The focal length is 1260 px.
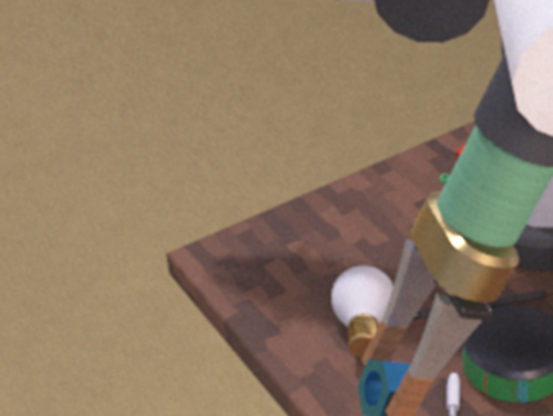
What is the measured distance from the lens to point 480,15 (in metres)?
0.929

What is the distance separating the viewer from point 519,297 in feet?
3.594

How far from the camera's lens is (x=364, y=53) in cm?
291.4

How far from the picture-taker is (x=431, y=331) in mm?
797

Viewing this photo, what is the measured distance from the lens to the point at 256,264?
3.814 ft

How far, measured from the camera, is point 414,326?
1.086 metres

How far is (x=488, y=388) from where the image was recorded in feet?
3.308

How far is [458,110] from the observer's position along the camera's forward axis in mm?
2712

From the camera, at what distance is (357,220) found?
1202 millimetres
